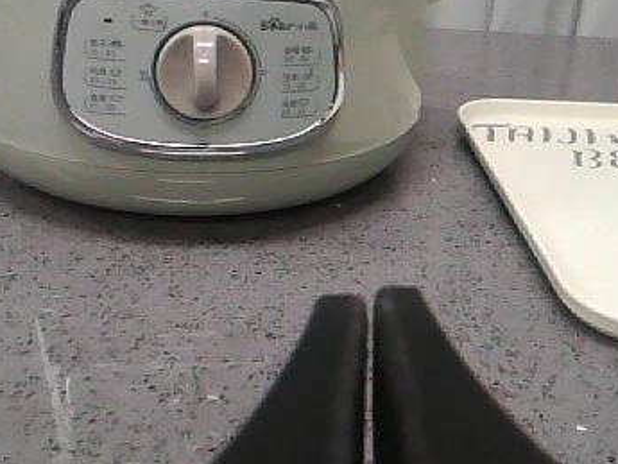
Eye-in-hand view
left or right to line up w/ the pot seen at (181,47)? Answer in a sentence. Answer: Measured against the claw, the pot seen at (181,47) lies left.
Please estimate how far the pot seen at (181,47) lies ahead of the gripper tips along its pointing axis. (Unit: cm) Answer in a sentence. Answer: The approach depth from the fingertips to the pot seen at (181,47) is about 23.7 centimeters.
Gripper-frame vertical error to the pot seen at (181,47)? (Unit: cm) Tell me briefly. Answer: It's 2.8 centimeters down in the gripper's frame.
